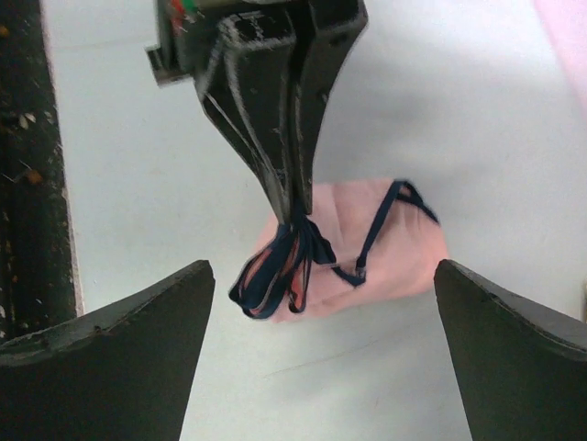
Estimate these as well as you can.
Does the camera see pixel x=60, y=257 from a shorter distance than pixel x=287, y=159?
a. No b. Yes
a
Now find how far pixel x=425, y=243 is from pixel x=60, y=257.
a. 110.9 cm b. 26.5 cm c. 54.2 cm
b
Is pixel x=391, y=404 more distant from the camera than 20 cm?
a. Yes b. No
a
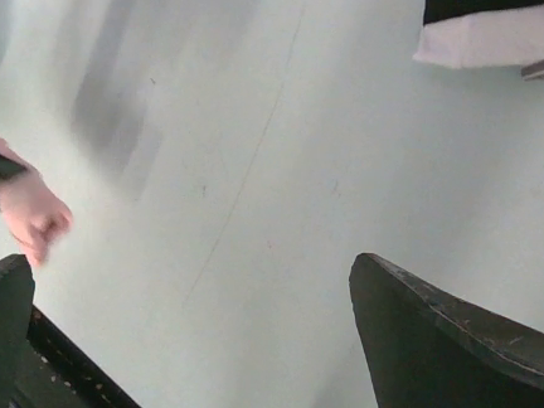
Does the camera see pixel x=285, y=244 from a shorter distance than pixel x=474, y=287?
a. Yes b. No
b
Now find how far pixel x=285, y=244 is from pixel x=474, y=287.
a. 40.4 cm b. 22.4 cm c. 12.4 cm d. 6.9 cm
c
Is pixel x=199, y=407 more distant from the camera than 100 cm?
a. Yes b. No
b
